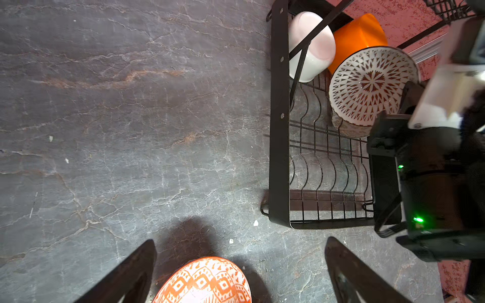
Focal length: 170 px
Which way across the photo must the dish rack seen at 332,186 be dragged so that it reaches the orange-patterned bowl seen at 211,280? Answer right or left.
left
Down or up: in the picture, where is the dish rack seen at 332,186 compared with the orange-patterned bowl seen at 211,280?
up
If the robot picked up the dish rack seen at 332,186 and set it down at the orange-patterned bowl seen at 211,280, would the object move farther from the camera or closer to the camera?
closer
